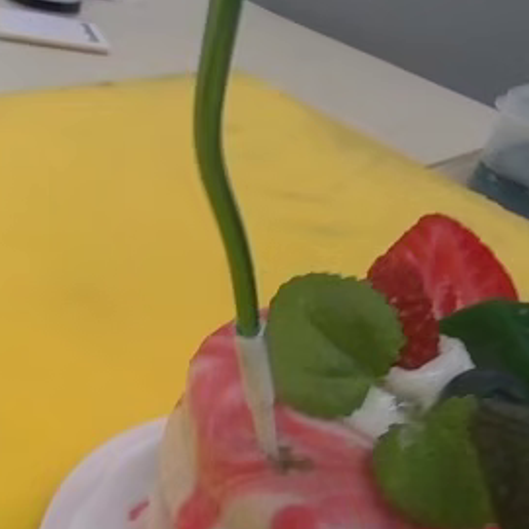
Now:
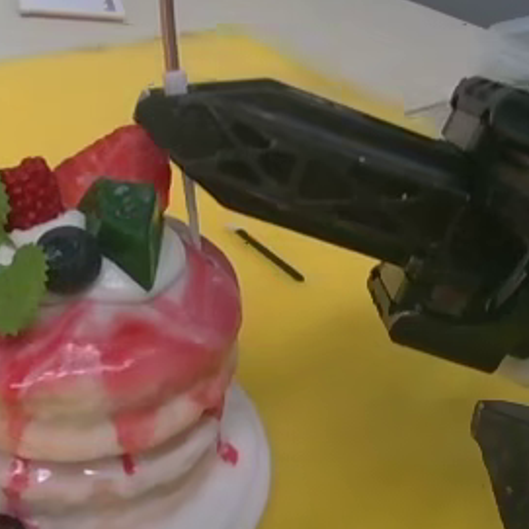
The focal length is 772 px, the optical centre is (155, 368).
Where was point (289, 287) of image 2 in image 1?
hidden
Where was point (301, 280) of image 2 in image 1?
hidden
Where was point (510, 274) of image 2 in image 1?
out of view
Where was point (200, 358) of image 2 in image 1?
out of view
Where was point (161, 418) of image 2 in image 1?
out of view
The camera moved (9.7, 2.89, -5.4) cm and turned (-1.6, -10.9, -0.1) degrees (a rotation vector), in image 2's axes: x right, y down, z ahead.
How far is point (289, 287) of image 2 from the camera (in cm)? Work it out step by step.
Same point in image 1: hidden, so can't triangulate
Estimated depth ≈ 30.9 cm
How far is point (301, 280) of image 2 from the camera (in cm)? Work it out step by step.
Same point in image 1: hidden, so can't triangulate
Estimated depth ≈ 31.3 cm
